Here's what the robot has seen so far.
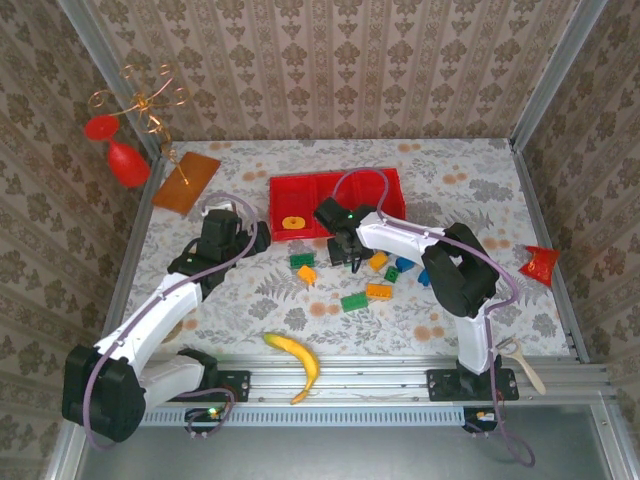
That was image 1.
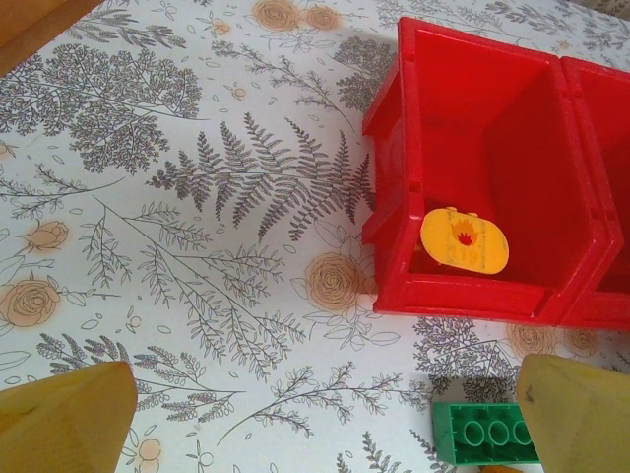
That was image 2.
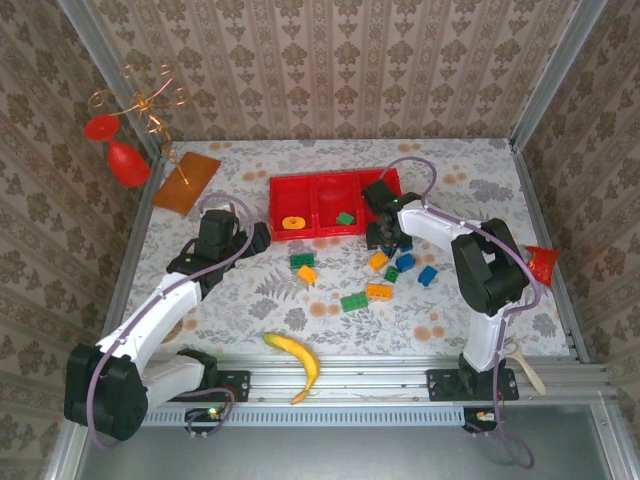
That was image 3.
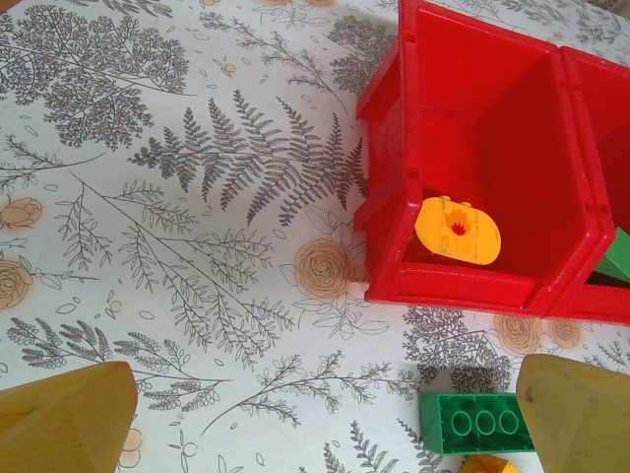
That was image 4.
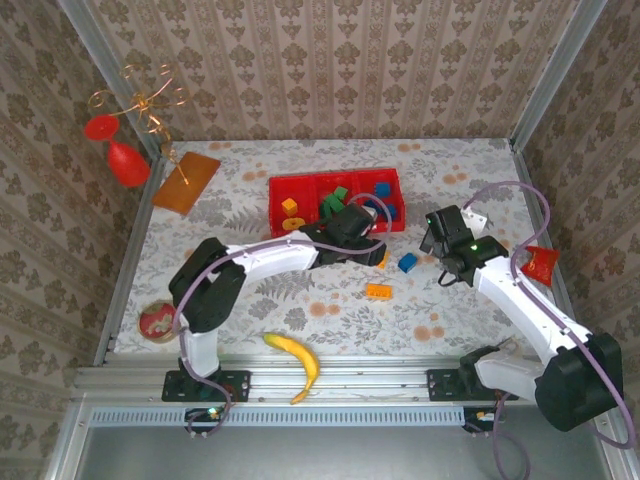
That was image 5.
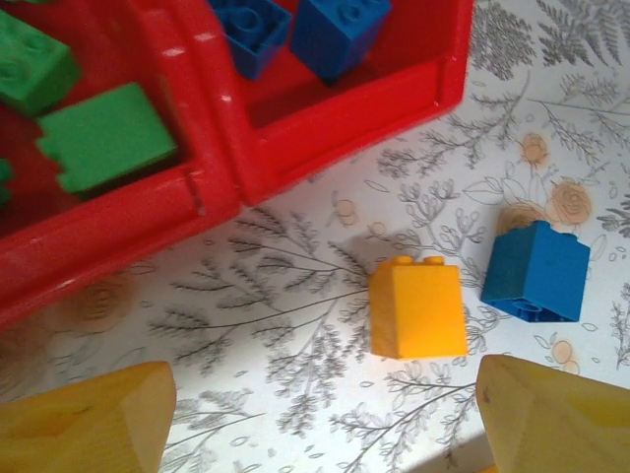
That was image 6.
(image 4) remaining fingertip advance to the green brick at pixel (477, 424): 8.4 centimeters
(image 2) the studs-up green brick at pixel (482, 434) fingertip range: 17.1 centimeters
